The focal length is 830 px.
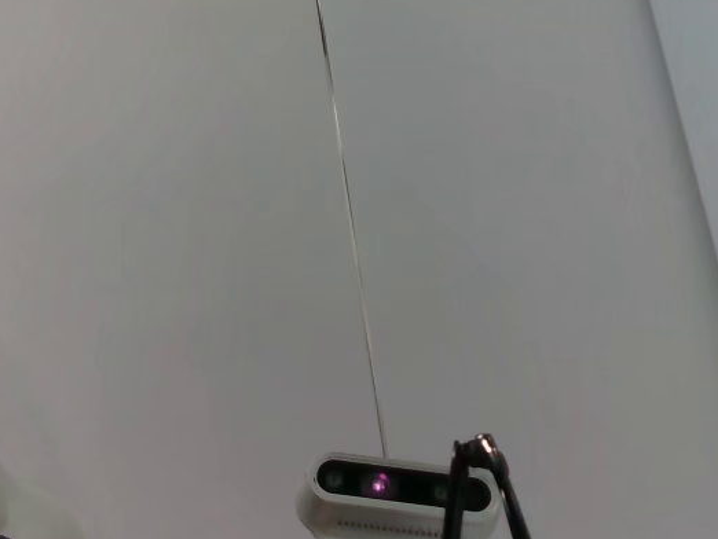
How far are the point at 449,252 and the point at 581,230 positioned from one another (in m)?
0.148

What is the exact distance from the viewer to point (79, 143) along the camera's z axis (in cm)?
86.9

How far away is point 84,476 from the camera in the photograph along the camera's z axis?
2.603ft

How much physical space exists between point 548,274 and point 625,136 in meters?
0.185

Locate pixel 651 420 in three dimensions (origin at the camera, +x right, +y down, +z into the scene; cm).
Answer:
(30.1, 15.6, 86.4)

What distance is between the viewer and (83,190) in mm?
858

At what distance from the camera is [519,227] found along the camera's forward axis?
2.945 feet

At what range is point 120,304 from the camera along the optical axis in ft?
2.738

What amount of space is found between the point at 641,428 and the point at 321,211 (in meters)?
0.400

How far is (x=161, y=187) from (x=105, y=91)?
122mm

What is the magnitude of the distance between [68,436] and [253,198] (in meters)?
0.298

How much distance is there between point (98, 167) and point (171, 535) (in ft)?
1.238

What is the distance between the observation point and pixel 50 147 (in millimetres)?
865

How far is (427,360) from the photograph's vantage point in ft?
2.807

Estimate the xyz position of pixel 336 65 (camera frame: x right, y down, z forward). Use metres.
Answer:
(-0.025, -0.224, 0.918)

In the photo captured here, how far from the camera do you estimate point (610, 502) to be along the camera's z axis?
0.840m

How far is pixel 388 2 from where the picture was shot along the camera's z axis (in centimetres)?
94.0

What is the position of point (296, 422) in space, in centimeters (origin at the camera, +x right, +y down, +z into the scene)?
(-6.2, 15.3, 82.6)
